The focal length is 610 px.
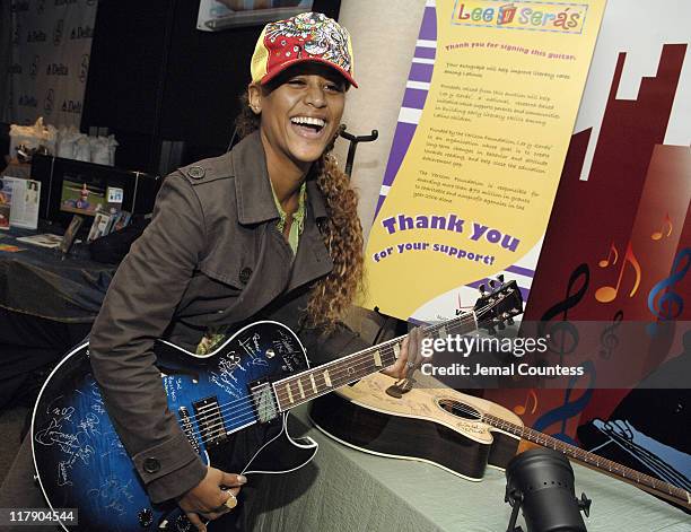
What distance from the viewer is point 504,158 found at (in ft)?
7.52

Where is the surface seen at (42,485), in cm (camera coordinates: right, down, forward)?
(-69, 50, 139)

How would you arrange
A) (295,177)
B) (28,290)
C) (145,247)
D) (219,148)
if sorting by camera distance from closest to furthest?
(145,247), (295,177), (28,290), (219,148)

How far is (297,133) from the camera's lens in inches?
61.5

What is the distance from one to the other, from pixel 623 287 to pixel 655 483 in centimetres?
82

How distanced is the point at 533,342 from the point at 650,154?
0.88 metres

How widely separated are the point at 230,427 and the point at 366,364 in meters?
0.42

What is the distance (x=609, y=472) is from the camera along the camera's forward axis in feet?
5.76

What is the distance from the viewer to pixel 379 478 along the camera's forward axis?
1.75m

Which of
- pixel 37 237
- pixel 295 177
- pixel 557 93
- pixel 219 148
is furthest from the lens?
pixel 219 148

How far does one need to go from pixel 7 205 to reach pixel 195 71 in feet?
5.87

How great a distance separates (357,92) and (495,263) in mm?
1069

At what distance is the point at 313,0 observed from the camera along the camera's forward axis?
153 inches

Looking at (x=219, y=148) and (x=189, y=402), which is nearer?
(x=189, y=402)

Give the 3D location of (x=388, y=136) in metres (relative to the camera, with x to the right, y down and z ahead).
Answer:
(0.20, -0.60, 2.79)

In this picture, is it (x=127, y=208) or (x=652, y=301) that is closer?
(x=652, y=301)

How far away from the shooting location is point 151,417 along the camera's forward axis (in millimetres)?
1344

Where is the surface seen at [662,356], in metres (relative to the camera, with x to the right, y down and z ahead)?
(1.15, 0.33, 2.21)

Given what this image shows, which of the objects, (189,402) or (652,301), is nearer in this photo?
(189,402)

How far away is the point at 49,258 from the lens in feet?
10.9

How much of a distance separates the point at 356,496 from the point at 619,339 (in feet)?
3.99

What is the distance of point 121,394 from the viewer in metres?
1.34

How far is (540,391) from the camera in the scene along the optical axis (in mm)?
2566
